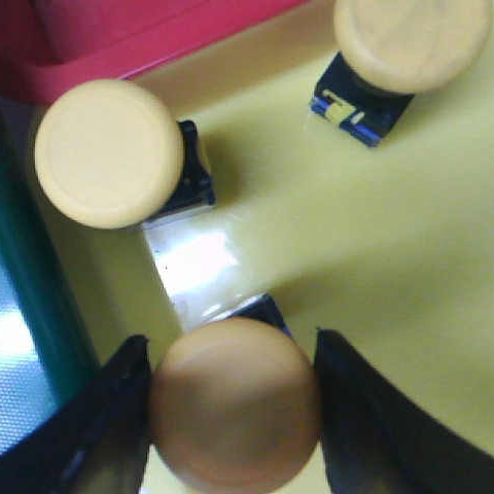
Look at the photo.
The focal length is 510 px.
- To grasp the yellow button located at 108,143, what opening width is needed?
- ~4 centimeters
- Report the depth value at the yellow button located at 108,143.
- ~13 centimeters
